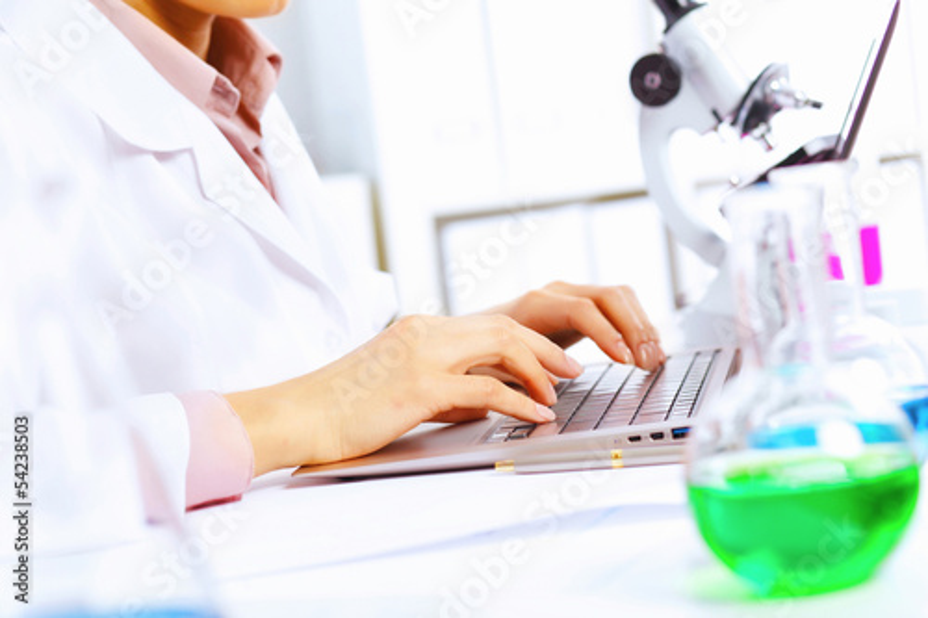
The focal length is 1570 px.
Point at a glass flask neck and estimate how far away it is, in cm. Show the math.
Position in the image: (778, 277)
Edges: (771, 186), (786, 370)
Size in the image = √((786 − 771)² + (370 − 186)²) = 185 px
Actual size ≈ 6.2 cm
Depth = focal length × actual size ÷ size in the image = 1570 × 6.2 ÷ 185 = 52.6 cm
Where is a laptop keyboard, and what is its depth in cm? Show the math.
Position in the image: (618, 398)
Edges: (487, 437), (708, 373)
Size in the image = √((708 − 487)² + (437 − 373)²) = 230 px
Actual size ≈ 13.0 cm
Depth = focal length × actual size ÷ size in the image = 1570 × 13.0 ÷ 230 = 88.7 cm
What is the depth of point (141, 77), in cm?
109.3
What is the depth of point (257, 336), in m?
1.071
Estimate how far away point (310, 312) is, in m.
1.179
